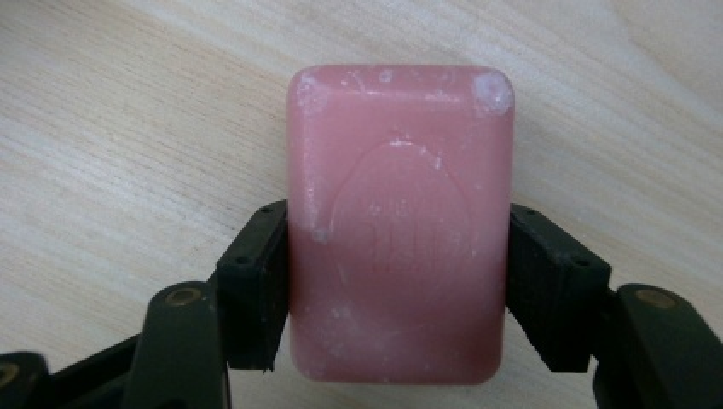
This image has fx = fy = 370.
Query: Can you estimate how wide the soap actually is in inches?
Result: 1.9 inches
